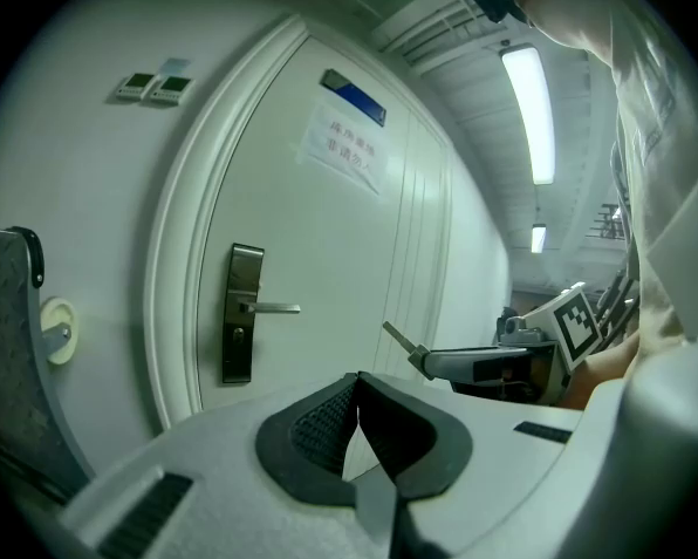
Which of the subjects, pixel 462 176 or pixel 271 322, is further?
pixel 462 176

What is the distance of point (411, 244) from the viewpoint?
0.718 m

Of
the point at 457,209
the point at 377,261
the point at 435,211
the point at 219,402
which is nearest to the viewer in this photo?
the point at 219,402

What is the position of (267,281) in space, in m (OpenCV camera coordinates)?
(-0.193, 0.005, 0.398)

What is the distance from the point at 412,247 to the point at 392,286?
20.3 cm

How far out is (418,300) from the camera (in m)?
0.782

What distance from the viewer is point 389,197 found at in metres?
0.622

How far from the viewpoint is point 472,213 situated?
122.9 centimetres

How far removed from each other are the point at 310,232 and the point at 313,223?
2.7 centimetres

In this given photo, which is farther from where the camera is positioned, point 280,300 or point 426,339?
point 426,339

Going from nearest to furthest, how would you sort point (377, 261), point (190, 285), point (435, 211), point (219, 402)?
point (190, 285)
point (219, 402)
point (377, 261)
point (435, 211)

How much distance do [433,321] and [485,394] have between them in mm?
782

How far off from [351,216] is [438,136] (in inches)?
35.99

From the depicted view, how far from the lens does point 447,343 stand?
1073 mm

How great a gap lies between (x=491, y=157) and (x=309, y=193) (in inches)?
82.13

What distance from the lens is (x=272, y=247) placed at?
15.70 inches

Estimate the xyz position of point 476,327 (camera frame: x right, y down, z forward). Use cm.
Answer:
(128.0, 47.8, 152.0)

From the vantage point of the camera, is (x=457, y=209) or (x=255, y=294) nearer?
(x=255, y=294)

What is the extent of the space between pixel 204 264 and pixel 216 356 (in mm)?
212

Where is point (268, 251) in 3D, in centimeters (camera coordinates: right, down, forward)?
(-18.9, -6.7, 39.5)

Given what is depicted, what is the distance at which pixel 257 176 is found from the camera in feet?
1.171

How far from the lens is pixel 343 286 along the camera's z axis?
1.741ft

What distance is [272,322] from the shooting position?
1.344ft
